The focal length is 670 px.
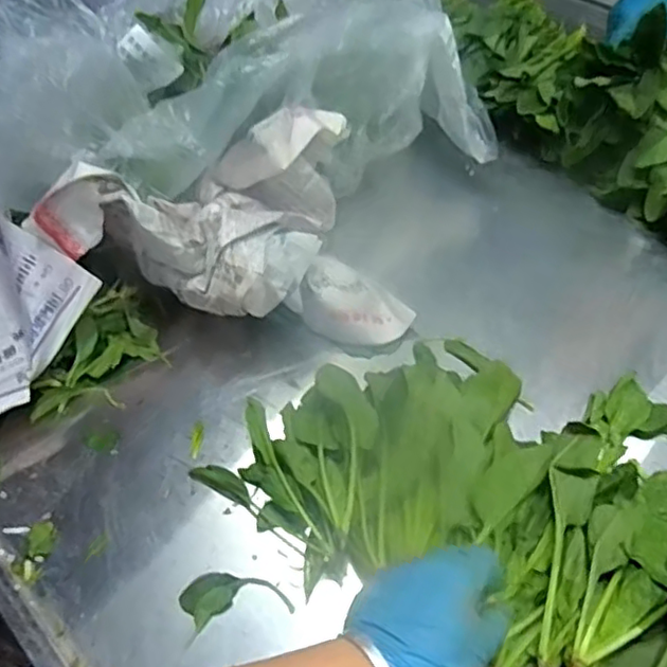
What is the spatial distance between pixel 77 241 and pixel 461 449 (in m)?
0.397

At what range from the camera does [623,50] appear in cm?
75.7

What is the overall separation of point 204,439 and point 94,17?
0.504m

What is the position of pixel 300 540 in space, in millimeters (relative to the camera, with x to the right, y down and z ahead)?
(-28, 175, 553)

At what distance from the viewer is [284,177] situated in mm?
662

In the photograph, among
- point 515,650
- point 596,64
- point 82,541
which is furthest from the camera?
point 596,64

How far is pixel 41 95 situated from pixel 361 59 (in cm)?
32.2

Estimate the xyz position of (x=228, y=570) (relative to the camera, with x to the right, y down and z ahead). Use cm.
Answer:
(-8.5, 19.2, 52.9)

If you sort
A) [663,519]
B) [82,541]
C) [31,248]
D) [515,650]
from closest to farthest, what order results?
[515,650]
[663,519]
[82,541]
[31,248]

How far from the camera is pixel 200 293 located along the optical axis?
622 mm

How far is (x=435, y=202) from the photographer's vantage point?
2.951 ft

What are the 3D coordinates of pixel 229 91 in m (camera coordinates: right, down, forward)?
(-0.100, -0.231, 0.648)

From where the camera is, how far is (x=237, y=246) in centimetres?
61.4

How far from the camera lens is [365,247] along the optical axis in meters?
0.922

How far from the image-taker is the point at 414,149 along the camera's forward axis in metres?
0.866

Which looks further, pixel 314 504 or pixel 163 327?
pixel 163 327

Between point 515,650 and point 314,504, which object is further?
point 314,504

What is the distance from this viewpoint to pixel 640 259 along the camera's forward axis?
2.462ft

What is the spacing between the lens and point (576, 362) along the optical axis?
0.658 metres

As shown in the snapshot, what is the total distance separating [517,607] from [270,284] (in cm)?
33.6

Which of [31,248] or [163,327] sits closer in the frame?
[31,248]

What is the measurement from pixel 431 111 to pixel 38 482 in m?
0.568

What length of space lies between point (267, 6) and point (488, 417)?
2.192ft
